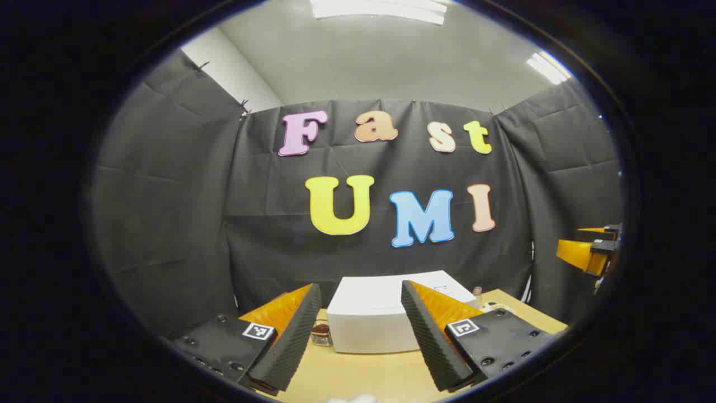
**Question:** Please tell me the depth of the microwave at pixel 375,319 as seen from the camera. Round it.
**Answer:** approximately 0.39 m

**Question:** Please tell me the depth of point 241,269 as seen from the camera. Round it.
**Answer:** approximately 0.76 m

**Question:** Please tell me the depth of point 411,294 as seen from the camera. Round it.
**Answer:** approximately 0.11 m

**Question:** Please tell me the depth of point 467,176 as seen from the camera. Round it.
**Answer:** approximately 0.94 m

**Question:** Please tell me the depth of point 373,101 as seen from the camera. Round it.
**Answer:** approximately 1.06 m

